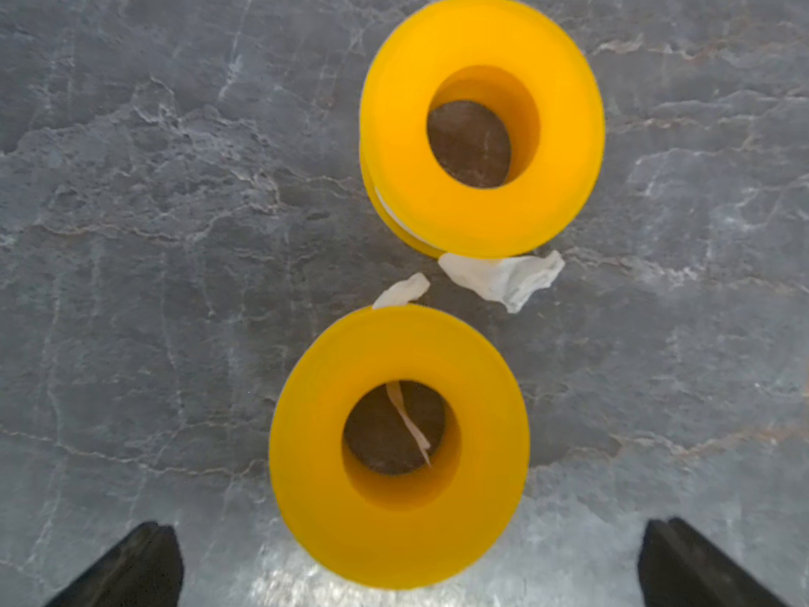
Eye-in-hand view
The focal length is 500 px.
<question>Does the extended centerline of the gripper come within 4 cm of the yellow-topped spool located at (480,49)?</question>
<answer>no</answer>
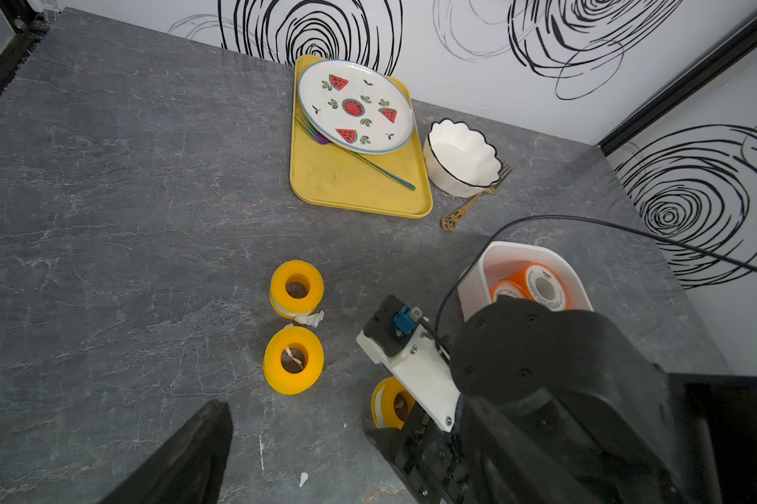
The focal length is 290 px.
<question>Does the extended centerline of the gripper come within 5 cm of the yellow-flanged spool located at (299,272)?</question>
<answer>no</answer>
